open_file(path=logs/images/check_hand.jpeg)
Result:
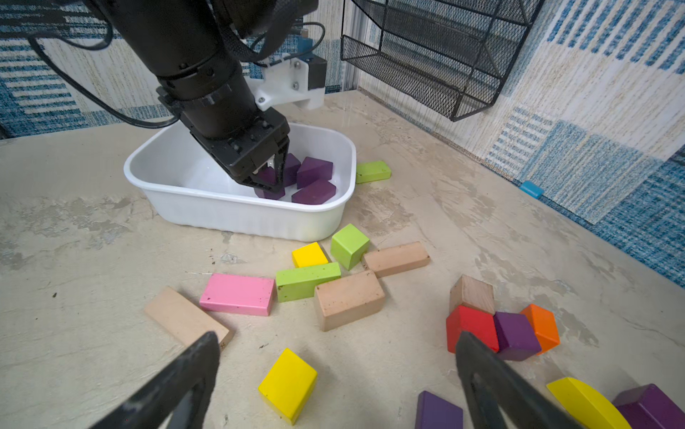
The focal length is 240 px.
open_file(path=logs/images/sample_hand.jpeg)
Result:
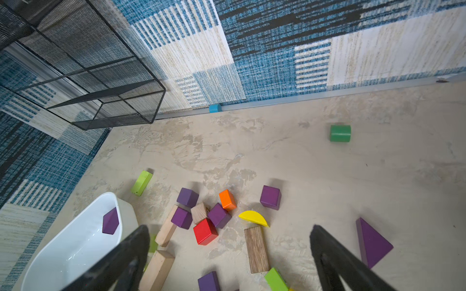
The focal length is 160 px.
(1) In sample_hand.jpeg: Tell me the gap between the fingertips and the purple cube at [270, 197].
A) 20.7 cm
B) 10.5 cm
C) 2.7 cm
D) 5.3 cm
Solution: A) 20.7 cm
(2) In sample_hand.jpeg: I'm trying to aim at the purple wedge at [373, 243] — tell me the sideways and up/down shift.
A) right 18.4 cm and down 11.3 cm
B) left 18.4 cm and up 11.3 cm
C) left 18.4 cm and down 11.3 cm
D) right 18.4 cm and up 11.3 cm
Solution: A) right 18.4 cm and down 11.3 cm
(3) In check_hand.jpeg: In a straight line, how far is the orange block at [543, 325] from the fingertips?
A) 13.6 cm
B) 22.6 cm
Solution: B) 22.6 cm
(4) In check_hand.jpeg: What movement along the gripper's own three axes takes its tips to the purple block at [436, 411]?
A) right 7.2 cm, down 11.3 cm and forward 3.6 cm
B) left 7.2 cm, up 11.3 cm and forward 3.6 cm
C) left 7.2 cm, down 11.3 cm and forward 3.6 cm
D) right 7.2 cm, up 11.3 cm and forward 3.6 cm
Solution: A) right 7.2 cm, down 11.3 cm and forward 3.6 cm
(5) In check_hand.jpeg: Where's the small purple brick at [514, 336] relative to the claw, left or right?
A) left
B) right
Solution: B) right
